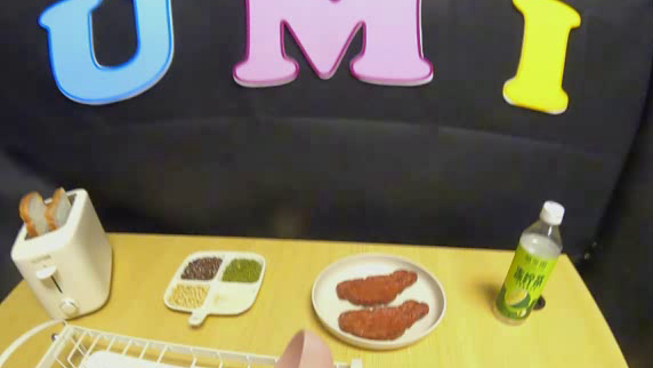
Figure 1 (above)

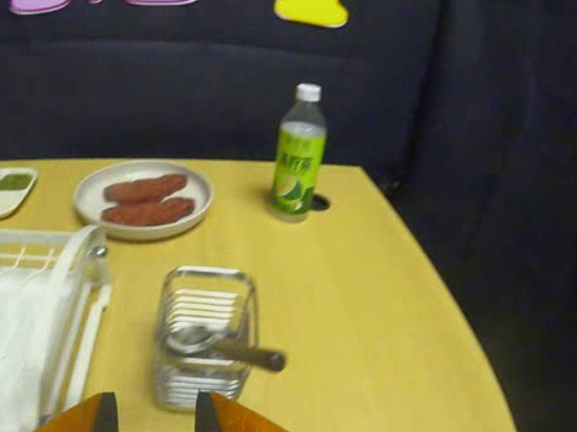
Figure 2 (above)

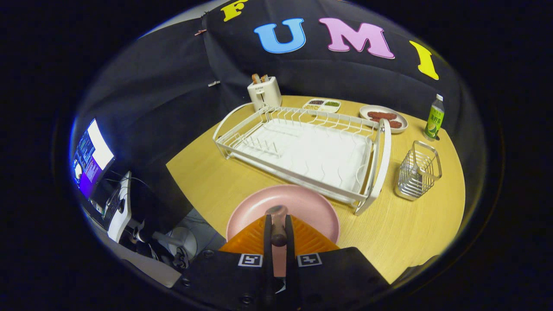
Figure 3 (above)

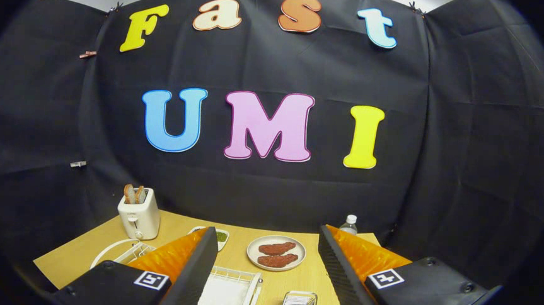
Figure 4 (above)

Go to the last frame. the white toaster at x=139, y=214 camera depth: 0.554 m
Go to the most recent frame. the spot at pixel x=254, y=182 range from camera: 0.867 m
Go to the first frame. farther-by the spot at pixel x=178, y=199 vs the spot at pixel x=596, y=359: 0.374 m
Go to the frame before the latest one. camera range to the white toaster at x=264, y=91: 0.510 m
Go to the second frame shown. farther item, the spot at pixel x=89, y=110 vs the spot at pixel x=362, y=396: the spot at pixel x=89, y=110
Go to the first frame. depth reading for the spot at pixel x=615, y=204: 0.768 m
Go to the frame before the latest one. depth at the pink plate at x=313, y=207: 0.234 m
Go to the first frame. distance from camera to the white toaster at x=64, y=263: 0.436 m
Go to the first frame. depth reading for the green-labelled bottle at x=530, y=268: 0.432 m
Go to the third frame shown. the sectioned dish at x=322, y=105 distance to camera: 0.565 m
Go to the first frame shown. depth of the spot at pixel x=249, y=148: 0.716 m
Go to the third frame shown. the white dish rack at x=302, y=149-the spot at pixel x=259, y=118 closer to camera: the white dish rack at x=302, y=149
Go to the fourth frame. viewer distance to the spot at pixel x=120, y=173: 0.880 m
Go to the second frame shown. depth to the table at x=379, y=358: 0.384 m
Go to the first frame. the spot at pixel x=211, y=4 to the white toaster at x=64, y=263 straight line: 0.551 m
